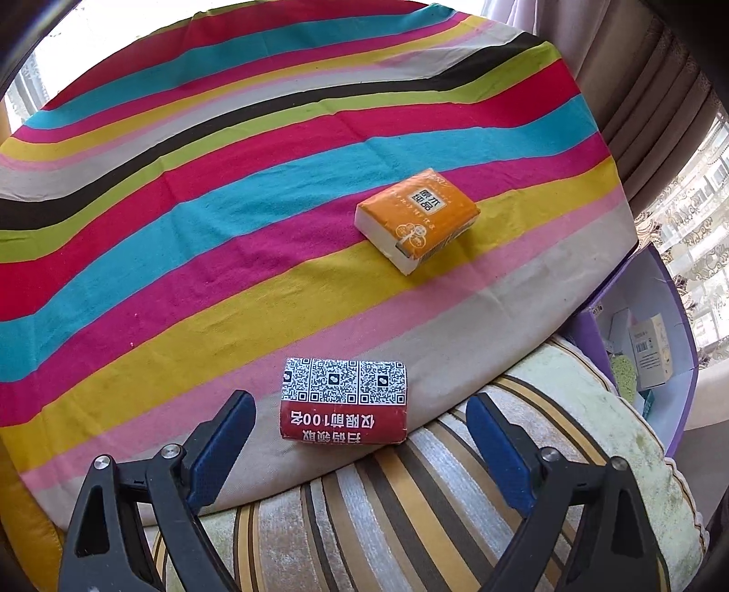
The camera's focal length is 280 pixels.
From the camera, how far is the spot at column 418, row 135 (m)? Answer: It's about 0.244 m away.
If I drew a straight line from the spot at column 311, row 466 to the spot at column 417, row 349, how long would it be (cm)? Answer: I'd say 9.0 cm.
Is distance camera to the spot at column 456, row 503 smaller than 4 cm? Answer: No.
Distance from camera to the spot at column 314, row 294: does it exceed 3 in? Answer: Yes.
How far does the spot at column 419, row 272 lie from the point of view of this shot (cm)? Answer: I'd estimate 18.0 cm.
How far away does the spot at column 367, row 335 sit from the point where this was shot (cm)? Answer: It's roughly 16.3 cm from the lens.
